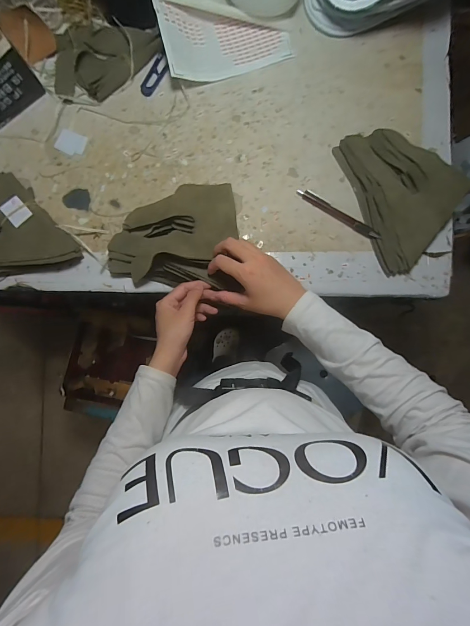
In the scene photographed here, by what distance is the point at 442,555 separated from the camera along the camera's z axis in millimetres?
156

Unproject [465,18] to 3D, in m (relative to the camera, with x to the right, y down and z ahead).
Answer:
(0.718, -0.915, 1.057)

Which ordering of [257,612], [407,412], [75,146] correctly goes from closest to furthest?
[257,612]
[407,412]
[75,146]

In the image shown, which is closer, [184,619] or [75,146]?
[184,619]

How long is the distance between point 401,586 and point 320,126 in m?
0.572

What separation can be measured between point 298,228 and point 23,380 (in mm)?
1423

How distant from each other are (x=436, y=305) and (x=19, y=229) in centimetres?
155.5

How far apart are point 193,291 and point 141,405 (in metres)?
0.160

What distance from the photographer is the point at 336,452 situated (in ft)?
0.671

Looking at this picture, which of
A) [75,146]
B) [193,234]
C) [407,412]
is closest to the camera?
[407,412]

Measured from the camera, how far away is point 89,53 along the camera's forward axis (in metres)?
0.495

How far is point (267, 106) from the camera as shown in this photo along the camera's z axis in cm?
52.2

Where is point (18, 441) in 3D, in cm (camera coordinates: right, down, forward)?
(-95.7, 57.2, 132.1)

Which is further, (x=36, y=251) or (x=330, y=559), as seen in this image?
(x=36, y=251)

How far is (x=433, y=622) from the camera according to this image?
13.0cm

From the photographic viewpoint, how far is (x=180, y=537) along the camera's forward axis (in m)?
0.164

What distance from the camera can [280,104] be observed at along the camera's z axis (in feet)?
1.711

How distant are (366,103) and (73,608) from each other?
67.9 cm

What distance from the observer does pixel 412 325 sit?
1462 millimetres

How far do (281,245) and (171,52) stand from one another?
0.324 metres

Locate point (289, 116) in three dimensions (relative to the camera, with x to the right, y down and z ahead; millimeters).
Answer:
(85, -309, 520)

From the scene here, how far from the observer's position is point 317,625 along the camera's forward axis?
5.02 inches
